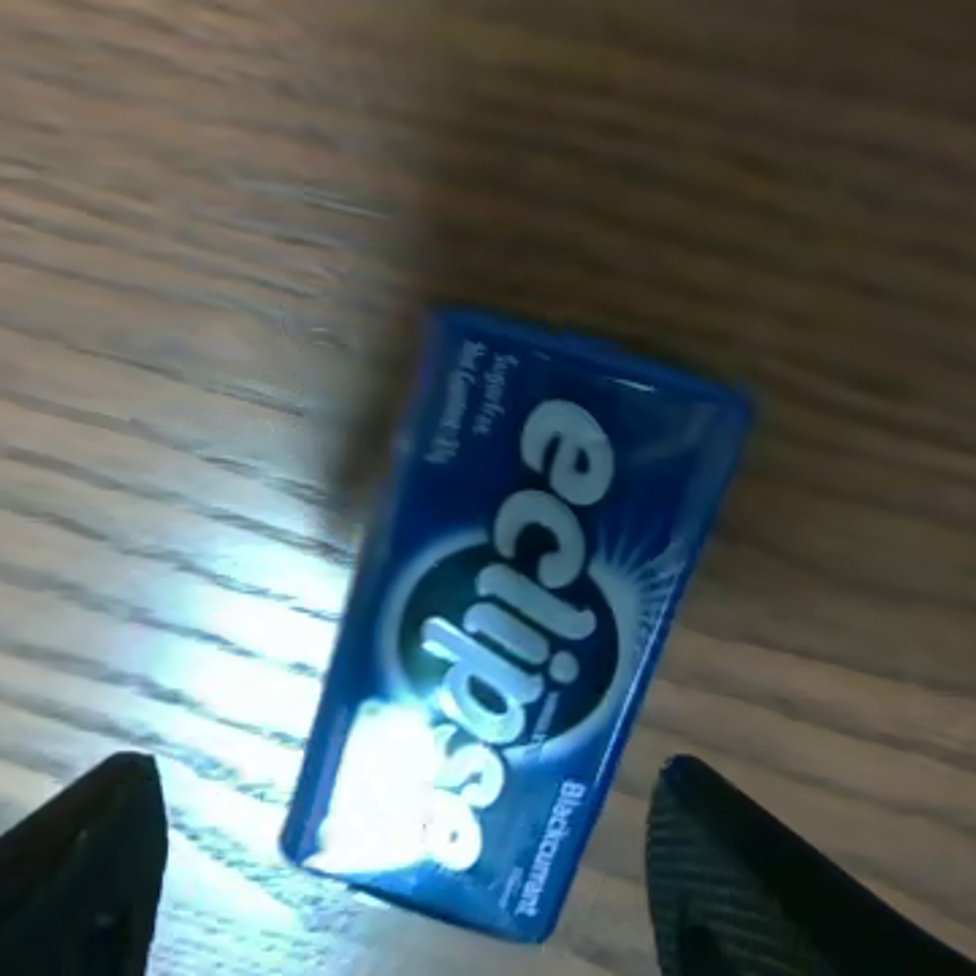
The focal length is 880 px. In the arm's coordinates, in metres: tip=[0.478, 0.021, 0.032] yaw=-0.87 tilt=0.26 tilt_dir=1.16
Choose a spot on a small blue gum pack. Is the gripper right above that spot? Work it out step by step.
Small blue gum pack: pixel (527, 624)
Spot straight below the gripper: (406, 728)
Error right in the image ≈ 0.015 m
Error up in the image ≈ 0.015 m
Image right, in the arm's axes = (cos(yaw), sin(yaw)) = (cos(-0.87), sin(-0.87)) = (0.645, -0.764)
Image up, in the arm's axes = (-sin(yaw), cos(yaw)) = (0.764, 0.645)
Move = error right × image right + error up × image up = 0.015 × (0.645, -0.764) + 0.015 × (0.764, 0.645) = (0.021, -0.002) m
Goal = tip + move = (0.478, 0.021) + (0.021, -0.002) = (0.499, 0.019) m
Distance to move = √(0.021² + (-0.002)²) = 0.021 m
Lined up (within 0.02 m)? 0.021 ≥ 0.02, so no
